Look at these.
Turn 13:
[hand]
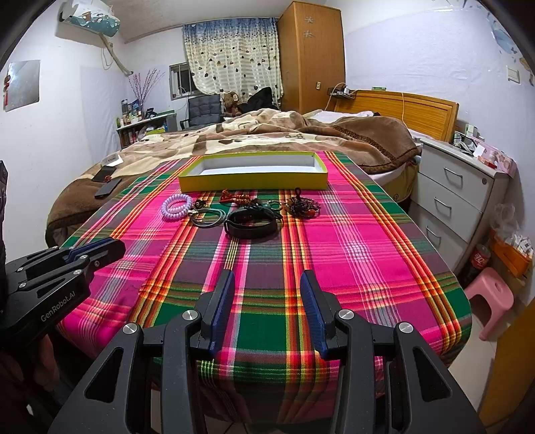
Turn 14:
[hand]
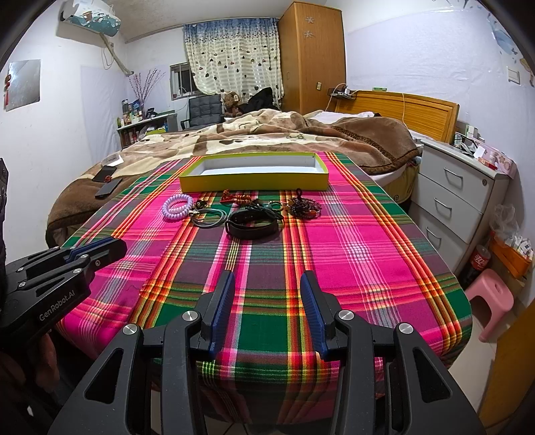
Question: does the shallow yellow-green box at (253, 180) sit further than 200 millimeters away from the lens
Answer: yep

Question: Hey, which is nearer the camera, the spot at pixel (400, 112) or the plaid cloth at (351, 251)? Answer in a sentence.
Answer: When the spot at pixel (400, 112) and the plaid cloth at (351, 251) are compared by distance to the camera, the closer is the plaid cloth at (351, 251).

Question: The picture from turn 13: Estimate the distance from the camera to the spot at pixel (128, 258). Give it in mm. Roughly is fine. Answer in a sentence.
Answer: The distance between the lens and the spot at pixel (128, 258) is 222 millimeters.

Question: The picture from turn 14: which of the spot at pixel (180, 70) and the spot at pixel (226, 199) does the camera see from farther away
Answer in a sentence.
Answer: Between the spot at pixel (180, 70) and the spot at pixel (226, 199), the greater distance from the camera belongs to the spot at pixel (180, 70).

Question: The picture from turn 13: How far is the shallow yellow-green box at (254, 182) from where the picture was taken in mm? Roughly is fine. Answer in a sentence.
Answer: The distance from the camera to the shallow yellow-green box at (254, 182) is 360 millimeters.

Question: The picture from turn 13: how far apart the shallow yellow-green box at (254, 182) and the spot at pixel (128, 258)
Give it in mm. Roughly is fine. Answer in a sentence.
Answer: As the crow flies, the shallow yellow-green box at (254, 182) to the spot at pixel (128, 258) is 241 millimeters.

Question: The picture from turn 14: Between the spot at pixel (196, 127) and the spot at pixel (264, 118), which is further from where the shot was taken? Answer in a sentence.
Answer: Between the spot at pixel (264, 118) and the spot at pixel (196, 127), the greater distance from the camera belongs to the spot at pixel (196, 127).

